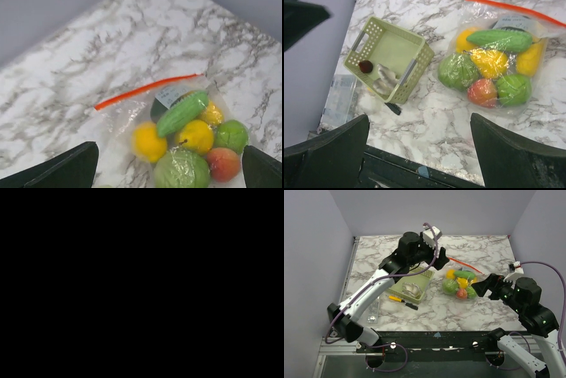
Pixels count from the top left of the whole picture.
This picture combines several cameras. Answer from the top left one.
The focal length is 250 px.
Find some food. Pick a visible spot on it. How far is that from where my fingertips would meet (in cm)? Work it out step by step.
Where the fingertips would meet: pixel (167, 152), depth ≈ 14.9 cm
Food: pixel (189, 142), depth ≈ 43.3 cm
Forward = object depth − fingertip depth = 43.3 − 14.9 = 28.4 cm
Right of the fingertips ≈ 2.6 cm
Down from the fingertips ≈ 2.0 cm
Total distance = √(forward² + right² + down²) = √(28.4² + 2.6² + 2.0²) = 28.6 cm
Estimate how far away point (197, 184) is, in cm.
39.8
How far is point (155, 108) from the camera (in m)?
0.489
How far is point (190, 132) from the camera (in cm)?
44.2
